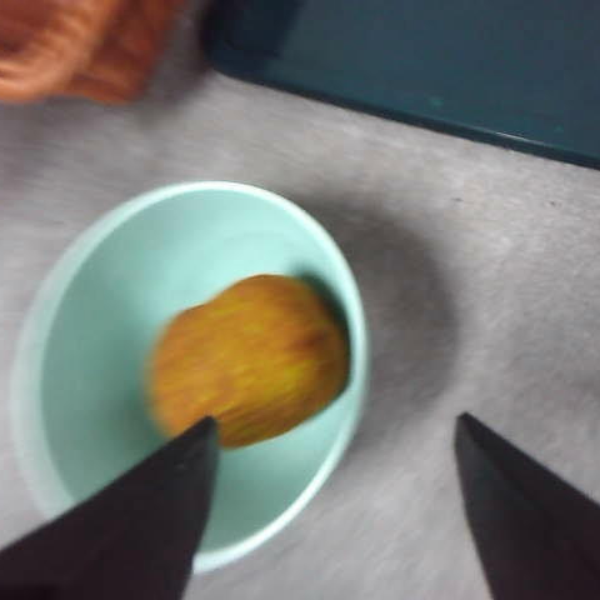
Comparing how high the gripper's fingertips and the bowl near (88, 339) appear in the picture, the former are lower.
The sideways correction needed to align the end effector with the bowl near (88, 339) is 9.0 cm to the left.
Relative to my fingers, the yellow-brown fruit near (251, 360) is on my left.
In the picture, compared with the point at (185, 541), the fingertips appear higher.
